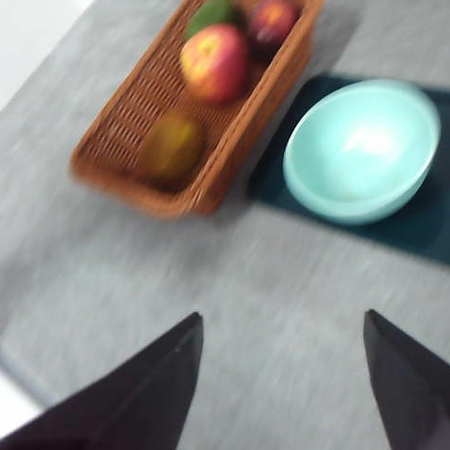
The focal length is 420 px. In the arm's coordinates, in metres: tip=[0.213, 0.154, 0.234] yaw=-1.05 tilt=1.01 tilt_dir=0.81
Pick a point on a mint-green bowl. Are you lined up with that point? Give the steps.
Mint-green bowl: at (362, 151)
Going straight down, the gripper lands at: (407, 425)
Error right in the image: about -0.001 m
Error up in the image: about 0.227 m
Image right, in the arm's axes = (cos(yaw), sin(yaw)) = (cos(-1.05), sin(-1.05)) = (0.498, -0.867)
Image up, in the arm's axes = (-sin(yaw), cos(yaw)) = (0.867, 0.498)
Move = error right * image right + error up * image up = -0.001 * (0.498, -0.867) + 0.227 * (0.867, 0.498) = (0.196, 0.114) m
New position = tip + move = (0.213, 0.154) + (0.196, 0.114) = (0.409, 0.268) m
Length of the move = sqrt(0.196^2 + 0.114^2) = 0.227 m
Lined up (within 0.02 m)? 0.227 >= 0.02, so no
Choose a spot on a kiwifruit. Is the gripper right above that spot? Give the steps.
Kiwifruit: at (172, 144)
Going straight down, the gripper lands at: (407, 425)
Error right in the image: about -0.182 m
Error up in the image: about 0.259 m
Image right, in the arm's axes = (cos(yaw), sin(yaw)) = (cos(-1.05), sin(-1.05)) = (0.498, -0.867)
Image up, in the arm's axes = (-sin(yaw), cos(yaw)) = (0.867, 0.498)
Move = error right * image right + error up * image up = -0.182 * (0.498, -0.867) + 0.259 * (0.867, 0.498) = (0.134, 0.287) m
New position = tip + move = (0.213, 0.154) + (0.134, 0.287) = (0.347, 0.441) m
Length of the move = sqrt(0.134^2 + 0.287^2) = 0.317 m
Lined up (within 0.02 m)? 0.317 >= 0.02, so no
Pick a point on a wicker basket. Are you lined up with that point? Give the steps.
Wicker basket: at (247, 141)
Going straight down, the gripper lands at: (407, 425)
Error right in the image: about -0.112 m
Error up in the image: about 0.261 m
Image right, in the arm's axes = (cos(yaw), sin(yaw)) = (cos(-1.05), sin(-1.05)) = (0.498, -0.867)
Image up, in the arm's axes = (-sin(yaw), cos(yaw)) = (0.867, 0.498)
Move = error right * image right + error up * image up = -0.112 * (0.498, -0.867) + 0.261 * (0.867, 0.498) = (0.171, 0.227) m
New position = tip + move = (0.213, 0.154) + (0.171, 0.227) = (0.384, 0.381) m
Length of the move = sqrt(0.171^2 + 0.227^2) = 0.284 m
Lined up (within 0.02 m)? 0.284 >= 0.02, so no
